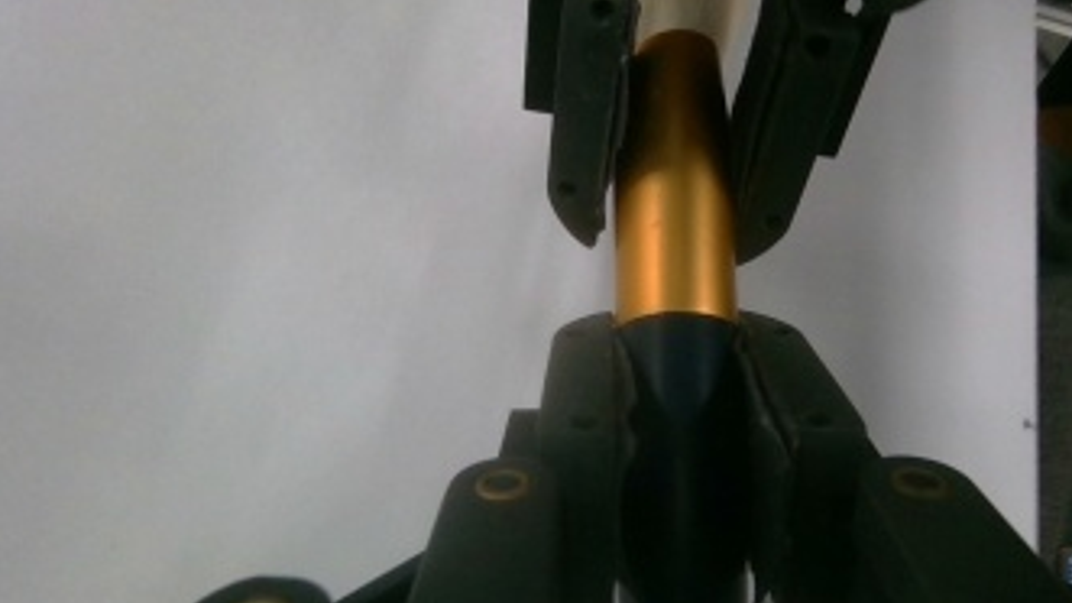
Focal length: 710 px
Operator: How far should the jaws open to grab the gold ferrule near <672, 183>?
Options: 6.2 centimeters | 2.8 centimeters | 1.3 centimeters | 13.3 centimeters
Robot: 1.3 centimeters
Operator: Between the dark handle near <681, 426> and the gold ferrule near <672, 183>, how far is it?
Options: 3.0 centimeters | 0.5 centimeters | 0.9 centimeters | 1.7 centimeters
Robot: 3.0 centimeters
